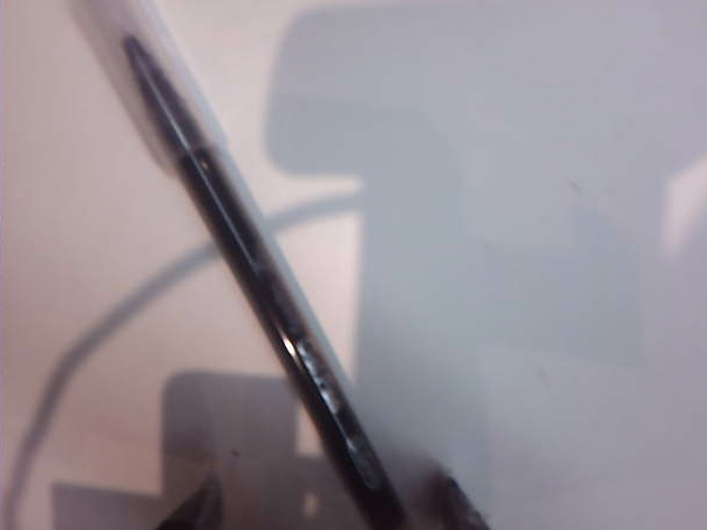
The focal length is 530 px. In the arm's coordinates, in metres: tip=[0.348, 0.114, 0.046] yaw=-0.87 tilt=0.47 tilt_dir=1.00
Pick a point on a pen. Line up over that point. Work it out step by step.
Pen: at (240, 243)
Spot straight below the gripper: (343, 460)
Error right in the image ≈ -0.020 m
Error up in the image ≈ 0.043 m
Image right, in the arm's axes = (cos(yaw), sin(yaw)) = (cos(-0.87), sin(-0.87)) = (0.645, -0.764)
Image up, in the arm's axes = (-sin(yaw), cos(yaw)) = (0.764, 0.645)
Move = error right * image right + error up * image up = -0.020 * (0.645, -0.764) + 0.043 * (0.764, 0.645) = (0.020, 0.043) m
Goal = tip + move = (0.348, 0.114) + (0.020, 0.043) = (0.368, 0.157) m
Length of the move = sqrt(0.020^2 + 0.043^2) = 0.047 m
Already lined up (within 0.02 m)? 0.047 >= 0.02, so no
